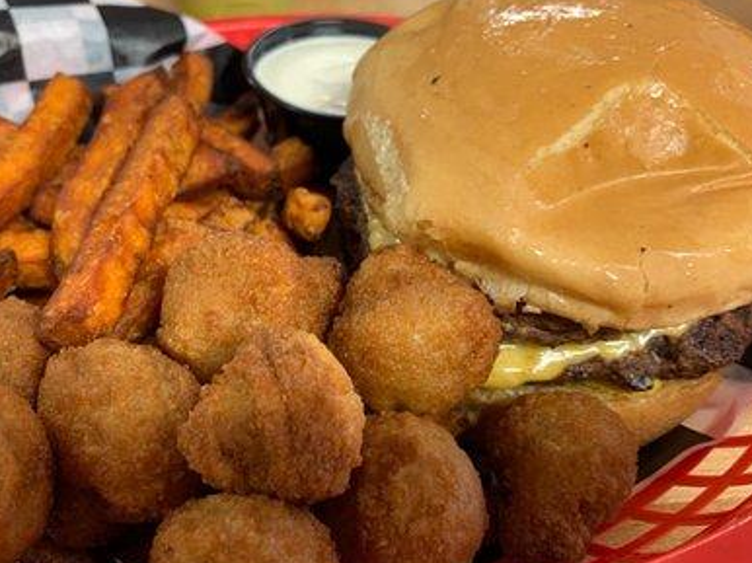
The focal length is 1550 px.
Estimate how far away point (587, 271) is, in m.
0.342
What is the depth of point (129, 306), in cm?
36.3
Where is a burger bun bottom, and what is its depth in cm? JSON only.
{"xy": [618, 400], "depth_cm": 35.7}
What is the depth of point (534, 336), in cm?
35.4
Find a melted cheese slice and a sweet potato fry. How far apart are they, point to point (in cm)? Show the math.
Melted cheese slice: pixel (564, 357), depth ≈ 35.6 cm
Sweet potato fry: pixel (123, 228), depth ≈ 36.3 cm
Difference across the image ≈ 10.7 cm
Depth difference = 36.3 - 35.6 = 0.7 cm
Straight-line distance = sqrt(difference across the image^2 + depth difference^2) = sqrt(10.7^2 + 0.7^2) = 10.7 cm
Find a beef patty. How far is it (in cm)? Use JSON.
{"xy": [657, 351], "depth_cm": 35.6}
